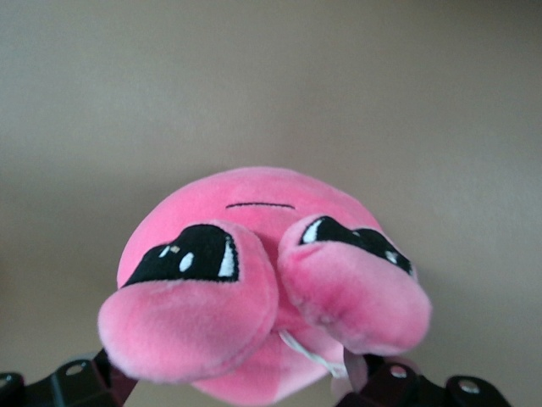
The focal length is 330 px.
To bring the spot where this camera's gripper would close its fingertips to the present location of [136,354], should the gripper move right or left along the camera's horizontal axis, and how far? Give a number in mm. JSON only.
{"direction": "left", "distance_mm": 28}

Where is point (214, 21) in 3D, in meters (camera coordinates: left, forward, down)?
(0.051, 0.286, -0.161)

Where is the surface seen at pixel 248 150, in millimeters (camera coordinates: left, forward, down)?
(22, 292, -48)

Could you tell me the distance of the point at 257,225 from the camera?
153mm

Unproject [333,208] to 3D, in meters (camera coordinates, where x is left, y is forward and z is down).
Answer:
(-0.033, 0.180, 0.002)

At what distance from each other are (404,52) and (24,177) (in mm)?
361

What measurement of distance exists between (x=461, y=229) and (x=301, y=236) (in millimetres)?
232

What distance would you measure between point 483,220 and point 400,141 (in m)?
0.103

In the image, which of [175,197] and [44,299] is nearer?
[175,197]

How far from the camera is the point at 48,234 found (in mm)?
303

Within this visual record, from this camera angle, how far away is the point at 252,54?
0.287m

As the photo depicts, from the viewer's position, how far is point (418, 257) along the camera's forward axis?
292 millimetres

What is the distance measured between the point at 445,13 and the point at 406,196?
0.528 ft

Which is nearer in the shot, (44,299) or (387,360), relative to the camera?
(387,360)

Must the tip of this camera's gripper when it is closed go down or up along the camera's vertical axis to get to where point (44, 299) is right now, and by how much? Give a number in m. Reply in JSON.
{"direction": "down", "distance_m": 0.030}

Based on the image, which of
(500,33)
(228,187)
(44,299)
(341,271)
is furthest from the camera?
(44,299)

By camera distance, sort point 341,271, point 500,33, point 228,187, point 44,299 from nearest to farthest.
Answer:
point 341,271 < point 228,187 < point 500,33 < point 44,299

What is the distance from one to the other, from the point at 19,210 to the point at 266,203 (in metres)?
0.271

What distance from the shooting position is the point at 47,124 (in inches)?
11.69

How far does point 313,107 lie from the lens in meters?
0.288

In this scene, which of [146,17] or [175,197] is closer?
[175,197]

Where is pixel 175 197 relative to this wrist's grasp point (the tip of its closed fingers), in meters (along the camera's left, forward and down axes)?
(0.047, 0.030, -0.064)

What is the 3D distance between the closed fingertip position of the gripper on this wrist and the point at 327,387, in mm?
186

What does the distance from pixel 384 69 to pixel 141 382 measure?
1.197ft

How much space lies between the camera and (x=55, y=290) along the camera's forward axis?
30.6 cm

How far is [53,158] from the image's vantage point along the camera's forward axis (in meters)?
0.298

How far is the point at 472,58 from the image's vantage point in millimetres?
281
